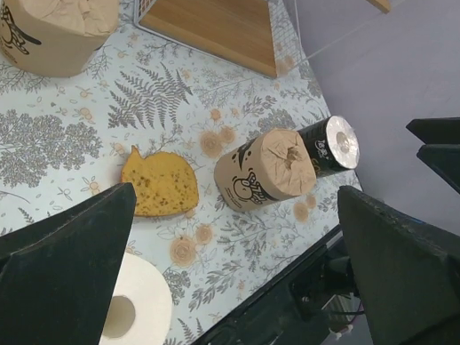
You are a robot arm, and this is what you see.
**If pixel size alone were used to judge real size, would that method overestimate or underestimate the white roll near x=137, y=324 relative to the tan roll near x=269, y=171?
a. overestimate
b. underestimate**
a

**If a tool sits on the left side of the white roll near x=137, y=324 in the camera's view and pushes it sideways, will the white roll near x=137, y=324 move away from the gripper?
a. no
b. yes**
a

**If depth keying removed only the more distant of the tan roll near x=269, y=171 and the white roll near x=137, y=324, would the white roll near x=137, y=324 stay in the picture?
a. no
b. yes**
b

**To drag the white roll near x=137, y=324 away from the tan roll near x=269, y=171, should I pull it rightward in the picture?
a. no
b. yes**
a

